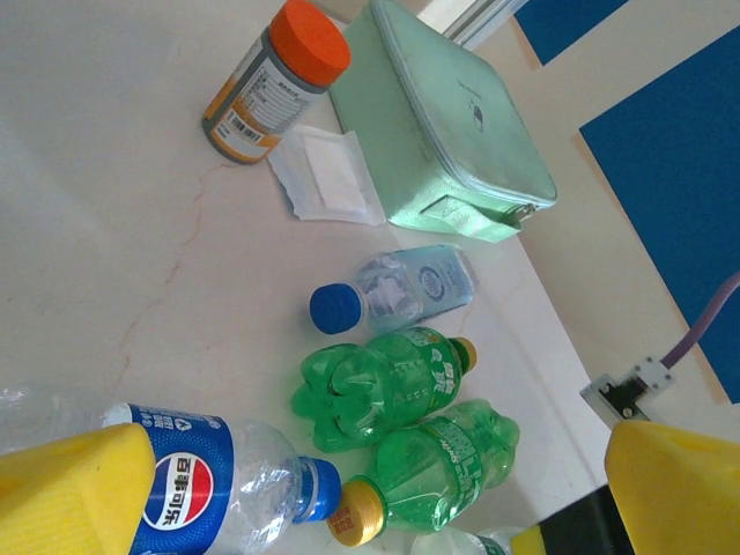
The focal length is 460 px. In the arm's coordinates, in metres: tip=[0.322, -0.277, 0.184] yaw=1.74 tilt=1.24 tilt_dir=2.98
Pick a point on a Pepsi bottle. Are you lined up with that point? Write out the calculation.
Pepsi bottle: at (198, 487)
Going straight down, the gripper lands at: (161, 519)
Offset right in the picture ≈ 0.010 m
Offset up in the picture ≈ 0.011 m
Picture right, in the arm's axes = (cos(yaw), sin(yaw)) = (cos(1.74), sin(1.74)) = (-0.168, 0.986)
Picture up, in the arm's axes = (-sin(yaw), cos(yaw)) = (-0.986, -0.168)
Move = offset right * picture right + offset up * picture up = 0.010 * (-0.168, 0.986) + 0.011 * (-0.986, -0.168) = (-0.013, 0.008) m
Goal = tip + move = (0.322, -0.277) + (-0.013, 0.008) = (0.309, -0.269) m
Distance to move = sqrt((-0.013)^2 + 0.008^2) = 0.015 m
Lined up (within 0.02 m)? 0.015 < 0.02, so yes
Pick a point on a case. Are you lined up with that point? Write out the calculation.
Case: at (445, 128)
Going straight down, the gripper lands at: (161, 519)
Offset right in the picture ≈ 0.147 m
Offset up in the picture ≈ 0.324 m
Picture right, in the arm's axes = (cos(yaw), sin(yaw)) = (cos(1.74), sin(1.74)) = (-0.168, 0.986)
Picture up, in the arm's axes = (-sin(yaw), cos(yaw)) = (-0.986, -0.168)
Move = offset right * picture right + offset up * picture up = 0.147 * (-0.168, 0.986) + 0.324 * (-0.986, -0.168) = (-0.344, 0.091) m
Goal = tip + move = (0.322, -0.277) + (-0.344, 0.091) = (-0.022, -0.186) m
Distance to move = sqrt((-0.344)^2 + 0.091^2) = 0.356 m
Lined up (within 0.02 m)? 0.356 >= 0.02, so no
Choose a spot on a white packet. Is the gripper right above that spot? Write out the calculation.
White packet: at (330, 174)
Going straight down, the gripper lands at: (161, 519)
Offset right in the picture ≈ 0.084 m
Offset up in the picture ≈ 0.287 m
Picture right, in the arm's axes = (cos(yaw), sin(yaw)) = (cos(1.74), sin(1.74)) = (-0.168, 0.986)
Picture up, in the arm's axes = (-sin(yaw), cos(yaw)) = (-0.986, -0.168)
Move = offset right * picture right + offset up * picture up = 0.084 * (-0.168, 0.986) + 0.287 * (-0.986, -0.168) = (-0.297, 0.035) m
Goal = tip + move = (0.322, -0.277) + (-0.297, 0.035) = (0.025, -0.242) m
Distance to move = sqrt((-0.297)^2 + 0.035^2) = 0.299 m
Lined up (within 0.02 m)? 0.299 >= 0.02, so no
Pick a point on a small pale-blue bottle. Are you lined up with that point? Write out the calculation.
Small pale-blue bottle: at (405, 290)
Going straight down, the gripper lands at: (161, 519)
Offset right in the picture ≈ 0.129 m
Offset up in the picture ≈ 0.161 m
Picture right, in the arm's axes = (cos(yaw), sin(yaw)) = (cos(1.74), sin(1.74)) = (-0.168, 0.986)
Picture up, in the arm's axes = (-sin(yaw), cos(yaw)) = (-0.986, -0.168)
Move = offset right * picture right + offset up * picture up = 0.129 * (-0.168, 0.986) + 0.161 * (-0.986, -0.168) = (-0.180, 0.100) m
Goal = tip + move = (0.322, -0.277) + (-0.180, 0.100) = (0.142, -0.177) m
Distance to move = sqrt((-0.180)^2 + 0.100^2) = 0.206 m
Lined up (within 0.02 m)? 0.206 >= 0.02, so no
